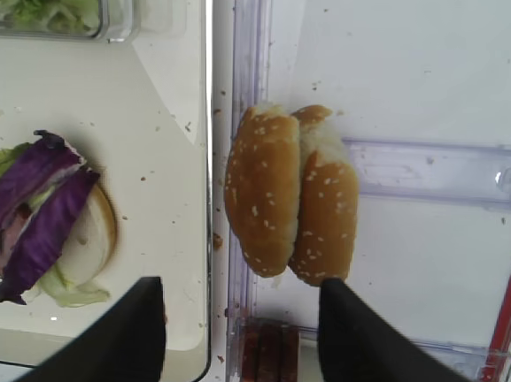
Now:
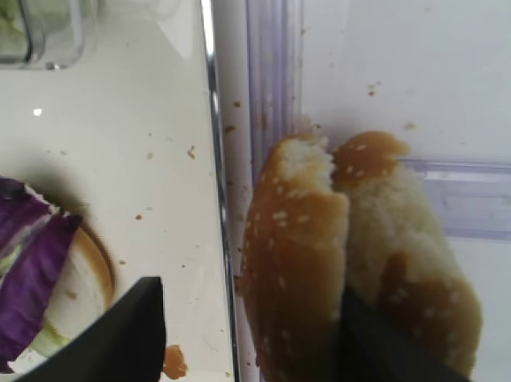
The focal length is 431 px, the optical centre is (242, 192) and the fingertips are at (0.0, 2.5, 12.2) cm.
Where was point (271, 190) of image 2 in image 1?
[251, 122]
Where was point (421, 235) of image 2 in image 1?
[329, 147]
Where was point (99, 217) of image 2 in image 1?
[112, 179]
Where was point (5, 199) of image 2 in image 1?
[49, 148]
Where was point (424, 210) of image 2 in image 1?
[334, 140]
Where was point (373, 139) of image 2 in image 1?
[310, 107]
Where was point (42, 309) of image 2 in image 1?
[62, 239]
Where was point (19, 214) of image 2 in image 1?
[57, 160]
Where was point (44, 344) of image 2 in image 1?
[53, 284]
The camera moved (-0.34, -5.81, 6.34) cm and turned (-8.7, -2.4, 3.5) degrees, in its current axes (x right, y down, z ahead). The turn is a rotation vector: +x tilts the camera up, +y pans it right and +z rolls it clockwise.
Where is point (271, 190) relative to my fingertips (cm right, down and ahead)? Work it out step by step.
In image 1: (251, 122)
Lens distortion: small
Without the rotation = (251, 122) rotated by (8.7, 2.4, -3.5) degrees = (263, 51)
Disparity in y = 51 - 190 = -139 px
Pixels from centre = 51 - 192 = -141 px
Depth = (focal length * move down - pixels from centre * move ahead) / disparity = (431 * (-5.81) - (-141) * 6.34) / (-139) = (-2504.11 - (-893.94)) / (-139) = -1610.17 / (-139) = 11.6 cm
Right of the camera = (x - centre x) * depth / focal length = (271 - 242) * 11.6 / 431 = 0.8 cm
Down from the camera = (y - centre y) * depth / focal length = (190 - 192) * 11.6 / 431 = -0.1 cm
From the fingertips = (right, down, depth) - fingertips = (0.8, -0.1, 11.6) - (0.0, 2.5, 12.2) = (0.8, -2.6, -0.6) cm
Would the fingertips close on that exact spot? no
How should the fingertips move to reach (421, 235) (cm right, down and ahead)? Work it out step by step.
In image 1: (329, 147)
Lens distortion: small
Without the rotation = (329, 147) rotated by (8.7, 2.4, -3.5) degrees = (346, 72)
Disparity in y = 72 - 235 = -163 px
Pixels from centre = 72 - 192 = -120 px
Depth = (focal length * move down - pixels from centre * move ahead) / disparity = (431 * (-5.81) - (-120) * 6.34) / (-163) = (-2504.11 - (-760.8)) / (-163) = -1743.31 / (-163) = 10.7 cm
Right of the camera = (x - centre x) * depth / focal length = (421 - 242) * 10.7 / 431 = 4.4 cm
Down from the camera = (y - centre y) * depth / focal length = (235 - 192) * 10.7 / 431 = 1.1 cm
From the fingertips = (right, down, depth) - fingertips = (4.4, 1.1, 10.7) - (0.0, 2.5, 12.2) = (4.4, -1.4, -1.5) cm
Would the fingertips close on that exact spot? no
